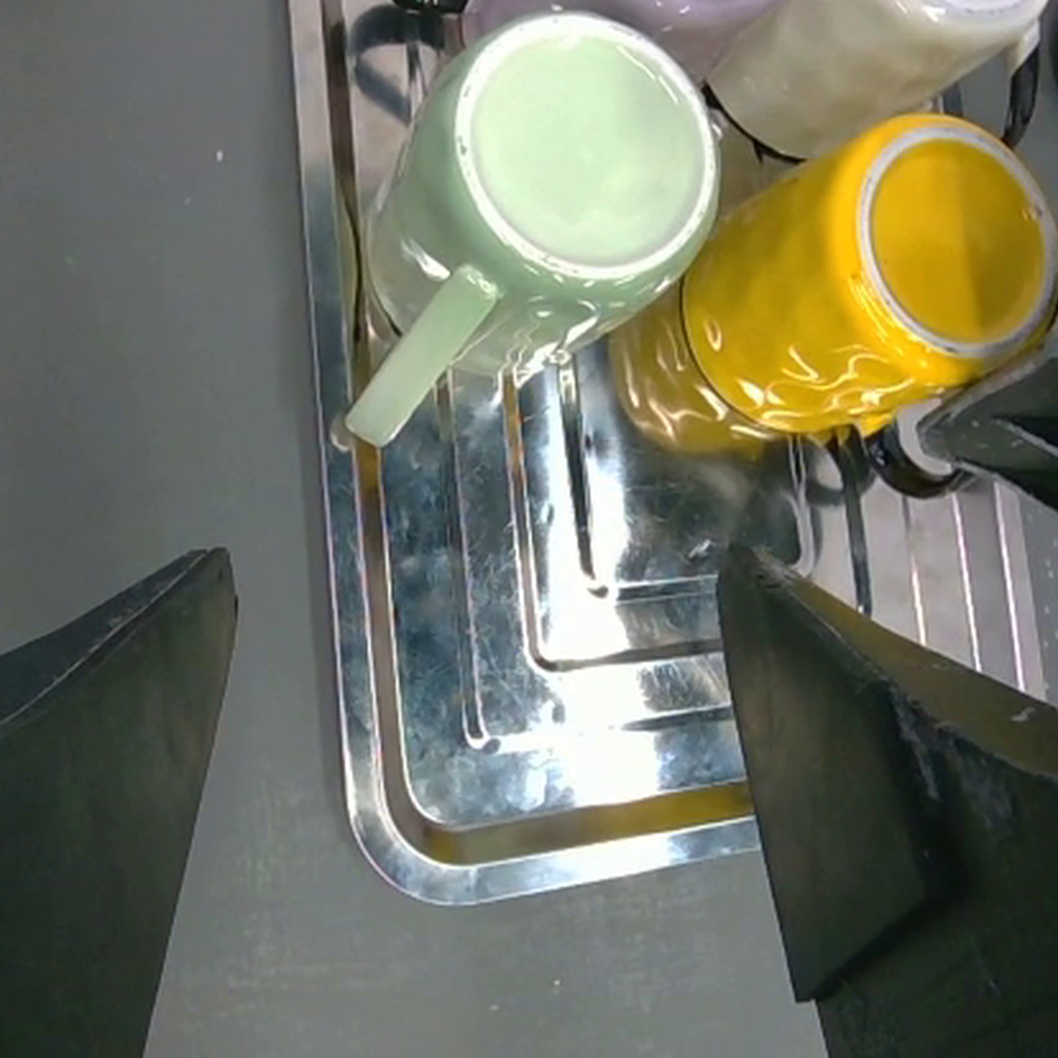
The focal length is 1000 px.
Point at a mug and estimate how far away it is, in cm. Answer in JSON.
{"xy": [545, 203], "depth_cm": 24.9}
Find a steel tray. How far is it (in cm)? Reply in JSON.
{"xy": [540, 732], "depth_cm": 32.5}
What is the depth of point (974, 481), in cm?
37.4
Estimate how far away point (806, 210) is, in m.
0.293
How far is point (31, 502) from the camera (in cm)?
29.4
